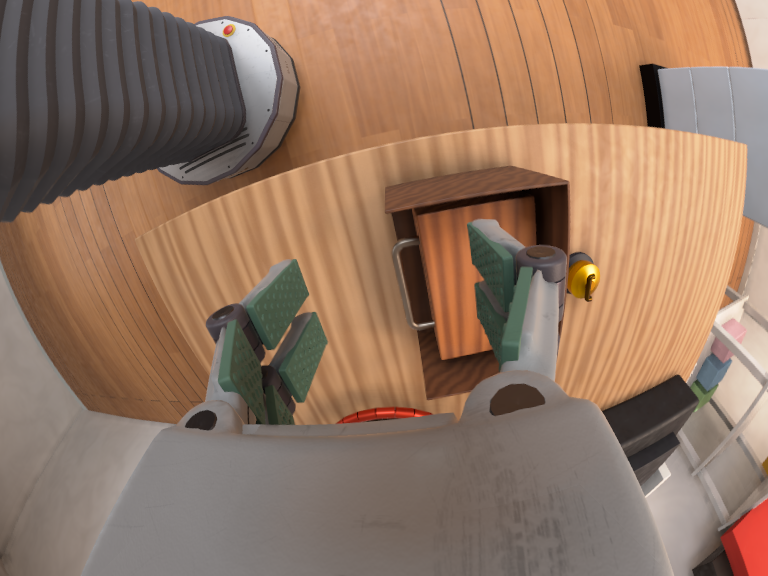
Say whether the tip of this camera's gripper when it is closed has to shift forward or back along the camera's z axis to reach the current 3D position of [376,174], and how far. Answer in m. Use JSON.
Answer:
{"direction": "forward", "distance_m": 0.195}

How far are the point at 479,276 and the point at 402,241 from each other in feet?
0.288

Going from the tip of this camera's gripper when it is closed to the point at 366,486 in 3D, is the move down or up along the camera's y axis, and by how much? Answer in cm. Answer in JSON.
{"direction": "down", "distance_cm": 1.8}

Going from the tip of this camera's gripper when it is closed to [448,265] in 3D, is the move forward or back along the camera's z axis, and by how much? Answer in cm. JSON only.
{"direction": "forward", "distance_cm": 15.3}

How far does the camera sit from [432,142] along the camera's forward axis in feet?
0.998

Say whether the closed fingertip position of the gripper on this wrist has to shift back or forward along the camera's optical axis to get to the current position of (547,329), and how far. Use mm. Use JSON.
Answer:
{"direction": "back", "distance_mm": 74}

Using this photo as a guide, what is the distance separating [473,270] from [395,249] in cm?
8.4

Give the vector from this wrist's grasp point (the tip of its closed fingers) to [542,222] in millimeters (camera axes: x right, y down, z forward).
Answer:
(163, -74, 138)

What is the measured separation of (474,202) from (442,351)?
174mm

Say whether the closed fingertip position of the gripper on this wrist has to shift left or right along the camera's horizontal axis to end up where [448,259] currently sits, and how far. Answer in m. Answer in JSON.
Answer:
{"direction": "right", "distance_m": 0.061}

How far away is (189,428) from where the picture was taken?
0.140 ft

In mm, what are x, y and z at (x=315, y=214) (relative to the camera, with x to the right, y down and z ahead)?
(-85, -91, 347)

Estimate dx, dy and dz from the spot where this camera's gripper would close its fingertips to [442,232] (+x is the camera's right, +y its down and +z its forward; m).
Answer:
(0.053, -0.058, 0.137)

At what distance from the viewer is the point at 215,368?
0.063 meters

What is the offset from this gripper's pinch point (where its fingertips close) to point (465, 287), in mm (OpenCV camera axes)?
(82, -6, 165)

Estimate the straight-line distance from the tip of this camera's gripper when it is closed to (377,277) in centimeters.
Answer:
25.9

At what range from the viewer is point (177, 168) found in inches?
29.64

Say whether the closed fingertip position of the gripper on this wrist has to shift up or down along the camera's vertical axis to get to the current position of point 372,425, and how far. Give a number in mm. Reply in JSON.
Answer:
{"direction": "down", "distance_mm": 17}

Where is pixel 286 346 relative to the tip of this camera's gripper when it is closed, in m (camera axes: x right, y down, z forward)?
(-0.045, 0.020, -0.008)

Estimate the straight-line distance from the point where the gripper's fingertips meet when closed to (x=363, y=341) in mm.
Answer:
320
